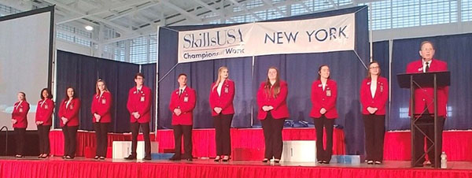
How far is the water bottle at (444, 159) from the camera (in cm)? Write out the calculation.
Endpoints: (443, 151), (443, 168)
Real size: about 18.3 cm
Size in the image = 168 - 151 = 17 px
Focal length: about 560 px
Depth = focal length * real size / size in the image = 560 * 18.3 / 17 = 602.8 cm
